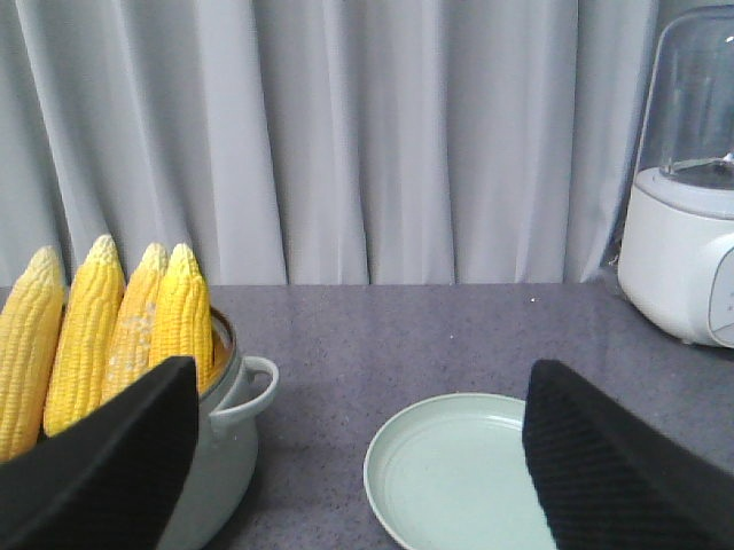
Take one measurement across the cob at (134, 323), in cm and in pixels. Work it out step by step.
True size: about 3.0 cm
Edge pixels: (117, 320), (152, 327)
Size in pixels = sqrt((152 - 117)^2 + (327 - 320)^2) = 36 px
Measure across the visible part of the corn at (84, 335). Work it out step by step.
True size: about 4.0 cm
Edge pixels: (60, 331), (109, 341)
Size in pixels = sqrt((109 - 60)^2 + (341 - 331)^2) = 50 px
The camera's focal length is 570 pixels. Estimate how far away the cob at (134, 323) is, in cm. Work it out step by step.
Distance = focal length * true size / size in pixels = 570 * 3.0 / 36 = 47.5 cm
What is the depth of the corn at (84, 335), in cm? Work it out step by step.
Distance = focal length * true size / size in pixels = 570 * 4.0 / 50 = 45.6 cm
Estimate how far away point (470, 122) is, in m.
0.772
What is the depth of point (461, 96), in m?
0.752
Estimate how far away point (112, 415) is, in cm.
9.0
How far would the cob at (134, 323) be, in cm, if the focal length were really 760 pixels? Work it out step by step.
Distance = focal length * true size / size in pixels = 760 * 3.0 / 36 = 63.3 cm
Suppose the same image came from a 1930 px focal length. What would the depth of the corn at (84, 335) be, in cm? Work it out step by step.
Distance = focal length * true size / size in pixels = 1930 * 4.0 / 50 = 154.4 cm
